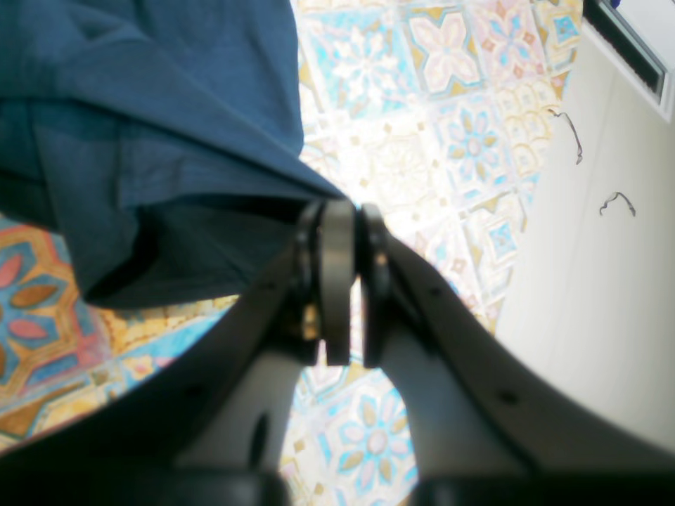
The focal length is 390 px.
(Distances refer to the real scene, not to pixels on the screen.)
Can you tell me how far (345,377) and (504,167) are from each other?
24.8 cm

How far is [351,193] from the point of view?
0.960ft

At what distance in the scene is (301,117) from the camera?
0.281 meters

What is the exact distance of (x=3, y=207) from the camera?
0.645 feet

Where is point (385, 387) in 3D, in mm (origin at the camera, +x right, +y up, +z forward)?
(37, -102, 290)

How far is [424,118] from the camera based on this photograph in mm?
330

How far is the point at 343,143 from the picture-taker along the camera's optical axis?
29.3 cm

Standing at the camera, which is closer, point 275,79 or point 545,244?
point 275,79

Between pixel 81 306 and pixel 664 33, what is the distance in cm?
72.4

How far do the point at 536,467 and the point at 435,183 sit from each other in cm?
30.2

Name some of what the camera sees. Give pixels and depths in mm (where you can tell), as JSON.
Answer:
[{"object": "table", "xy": [389, 105], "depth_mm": 315}, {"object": "t-shirt", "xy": [108, 91]}]

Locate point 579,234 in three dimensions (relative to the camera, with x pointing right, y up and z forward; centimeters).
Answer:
(26.1, 2.0, 40.8)

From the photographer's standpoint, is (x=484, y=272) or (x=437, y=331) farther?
(x=484, y=272)

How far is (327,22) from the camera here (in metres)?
0.297

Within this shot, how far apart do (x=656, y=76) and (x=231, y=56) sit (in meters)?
0.588

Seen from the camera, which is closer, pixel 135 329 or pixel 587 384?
pixel 135 329

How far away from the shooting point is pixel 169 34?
227 millimetres

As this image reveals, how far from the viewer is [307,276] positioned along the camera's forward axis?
0.094m
